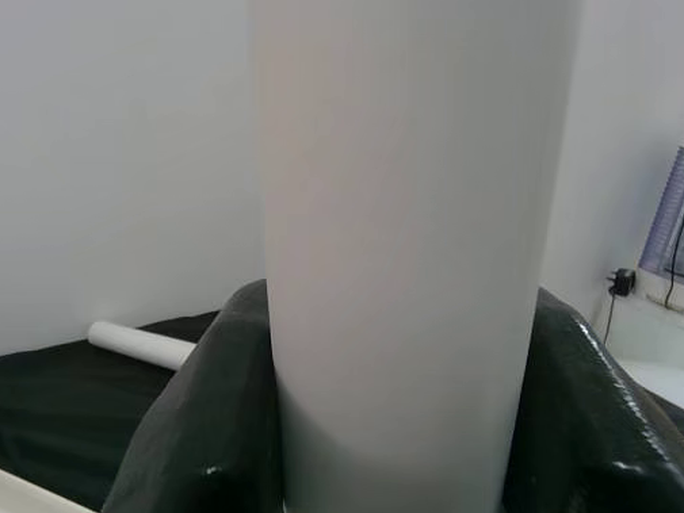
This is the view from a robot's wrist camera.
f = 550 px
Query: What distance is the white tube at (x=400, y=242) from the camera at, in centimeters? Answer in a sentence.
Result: The white tube at (x=400, y=242) appears at a camera distance of 5.6cm.
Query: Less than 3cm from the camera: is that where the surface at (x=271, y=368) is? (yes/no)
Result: no
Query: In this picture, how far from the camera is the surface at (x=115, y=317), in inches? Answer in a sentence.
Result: In camera coordinates, the surface at (x=115, y=317) has a depth of 23.0in.
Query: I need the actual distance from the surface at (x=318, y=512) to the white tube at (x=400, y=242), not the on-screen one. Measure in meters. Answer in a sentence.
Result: The direct distance between the surface at (x=318, y=512) and the white tube at (x=400, y=242) works out to 0.038m.
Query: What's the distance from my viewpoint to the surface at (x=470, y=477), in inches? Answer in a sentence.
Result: The surface at (x=470, y=477) has a depth from the camera of 2.6in.
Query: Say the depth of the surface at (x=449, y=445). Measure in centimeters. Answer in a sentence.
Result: Looking through the camera, the surface at (x=449, y=445) is about 6.2cm away.
